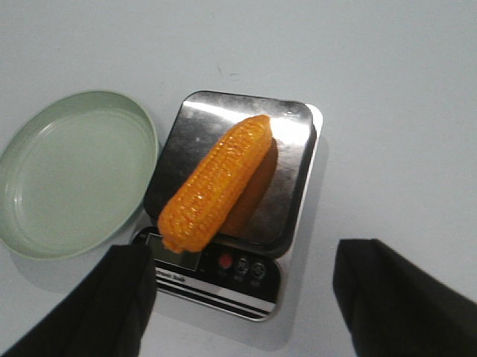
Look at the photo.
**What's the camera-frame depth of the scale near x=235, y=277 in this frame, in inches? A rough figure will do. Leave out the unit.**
12

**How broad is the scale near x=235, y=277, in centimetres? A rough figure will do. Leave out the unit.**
14

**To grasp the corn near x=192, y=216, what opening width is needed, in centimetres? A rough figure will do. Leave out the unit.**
4

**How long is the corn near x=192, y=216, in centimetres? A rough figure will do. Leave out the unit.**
13

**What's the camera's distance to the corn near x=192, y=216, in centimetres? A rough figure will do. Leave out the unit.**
27

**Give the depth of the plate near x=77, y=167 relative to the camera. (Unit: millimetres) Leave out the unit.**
409

